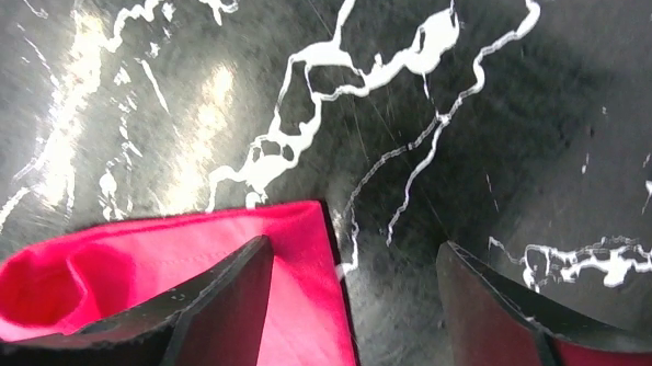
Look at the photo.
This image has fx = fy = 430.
To reach the red cloth @ <67, 282>, the hand has to go left.
